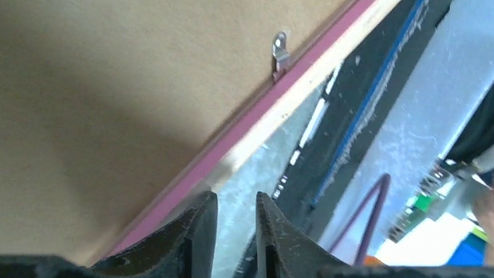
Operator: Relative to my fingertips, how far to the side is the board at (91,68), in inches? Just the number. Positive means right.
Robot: -1.5
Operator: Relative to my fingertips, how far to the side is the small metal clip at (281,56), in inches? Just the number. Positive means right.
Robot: +0.8
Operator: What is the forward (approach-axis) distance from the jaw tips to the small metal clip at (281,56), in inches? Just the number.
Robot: 1.9
